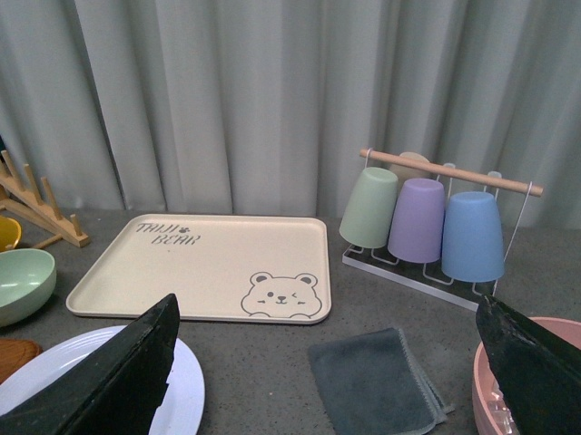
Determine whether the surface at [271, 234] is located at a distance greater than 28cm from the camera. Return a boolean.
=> True
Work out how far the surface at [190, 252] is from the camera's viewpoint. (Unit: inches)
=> I'd say 24.8in.
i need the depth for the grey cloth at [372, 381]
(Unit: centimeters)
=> It's roughly 39.9cm from the lens.
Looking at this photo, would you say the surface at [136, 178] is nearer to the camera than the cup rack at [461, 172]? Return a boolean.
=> False
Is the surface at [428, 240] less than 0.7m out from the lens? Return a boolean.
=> True
